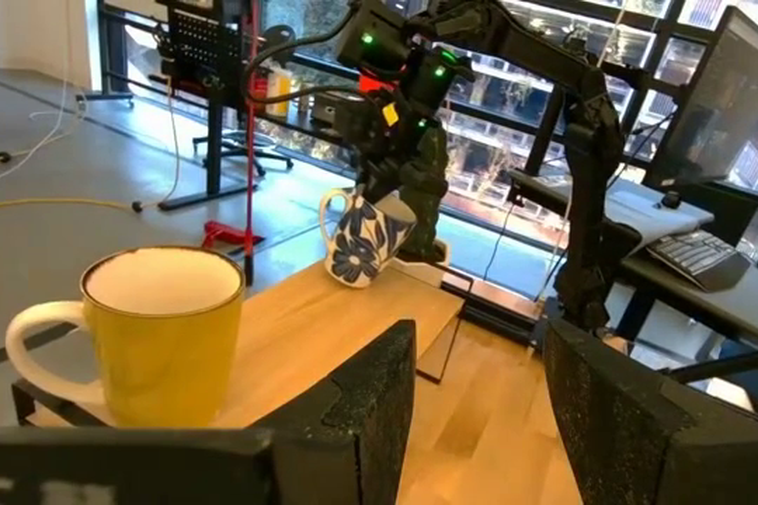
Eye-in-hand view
Does the handle located at 56,310 sit on the left-hand side of the gripper in this picture? True or false?
true
Does the yellow mug located at 159,309 sit on the left-hand side of the gripper in this picture? True or false?
true
Would a 8.2 inches advance of the TCP along its approach vector fall short of the yellow mug located at 159,309? True or false?
false
What's the along-axis gap between the gripper tips and the handle located at 56,310? Reply in plain English.
6.1 inches or so.
